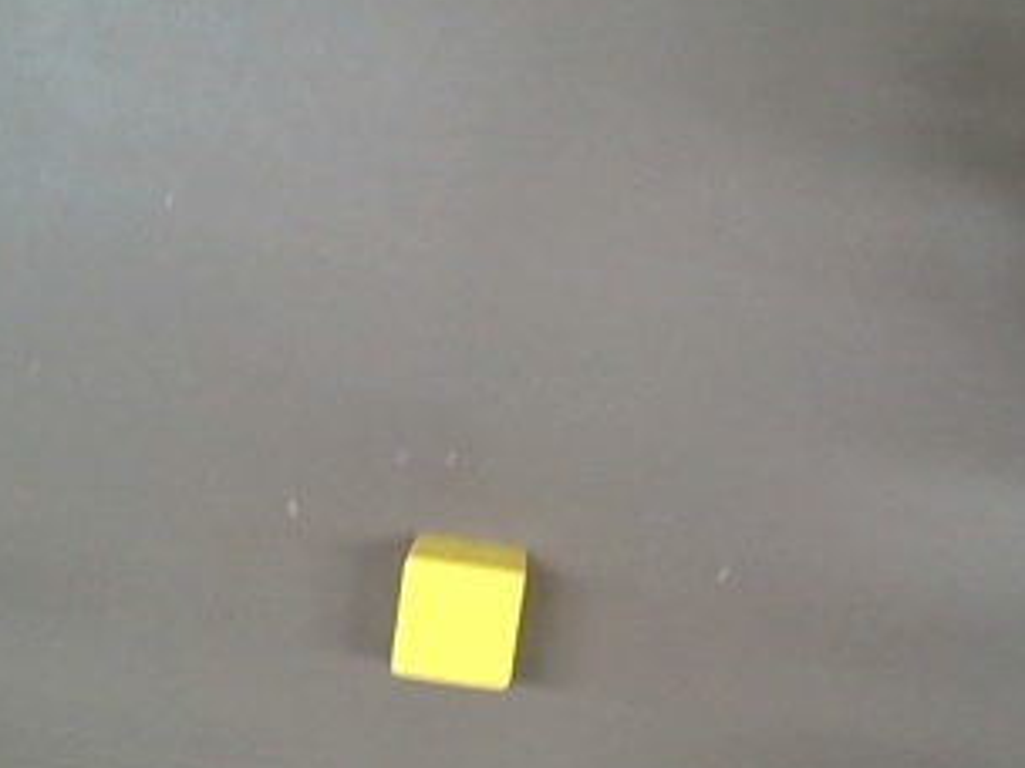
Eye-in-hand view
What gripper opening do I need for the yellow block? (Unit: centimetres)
About 5.0 centimetres

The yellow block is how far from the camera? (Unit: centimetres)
About 53.7 centimetres

